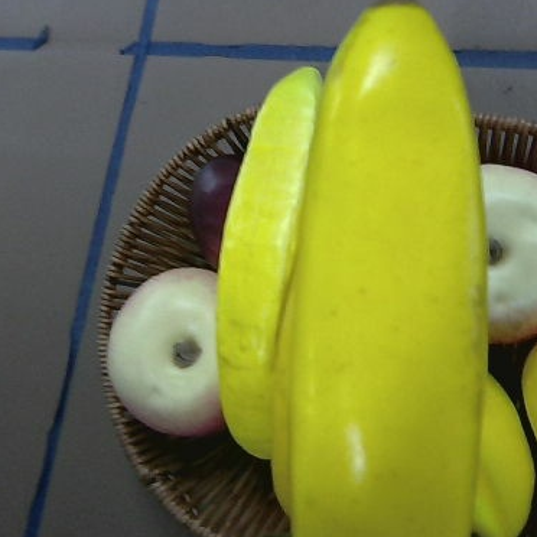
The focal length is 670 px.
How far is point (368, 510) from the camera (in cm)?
12.5
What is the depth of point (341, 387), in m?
0.127
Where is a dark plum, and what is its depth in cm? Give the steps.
Position in the image: (214, 182)
Opposite edges: (200, 245), (220, 157)
Size in pixels = √((220 - 200)² + (245 - 157)²) = 90 px
Real size ≈ 4.8 cm
Depth = focal length × real size / size in pixels = 670 × 4.8 / 90 = 35.7 cm
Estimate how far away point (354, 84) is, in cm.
14.0
